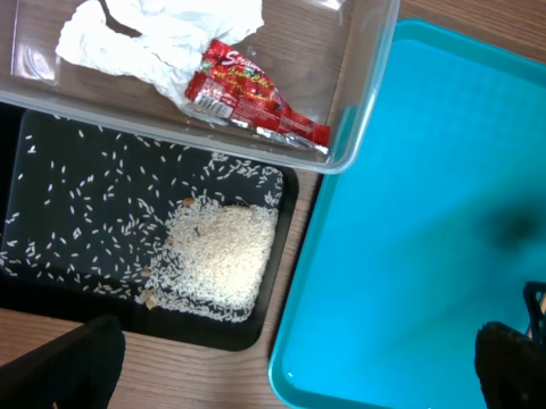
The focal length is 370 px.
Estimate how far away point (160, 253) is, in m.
0.362
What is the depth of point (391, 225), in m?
0.384
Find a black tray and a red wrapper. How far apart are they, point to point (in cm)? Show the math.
Black tray: pixel (35, 295), depth ≈ 35.3 cm
Red wrapper: pixel (233, 91), depth ≈ 32.4 cm
Gap across the image ≈ 27.2 cm
Depth gap = 35.3 - 32.4 = 2.9 cm
Total distance = √(gap across the image² + depth gap²) = √(27.2² + 2.9²) = 27.4 cm
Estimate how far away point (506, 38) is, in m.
0.367
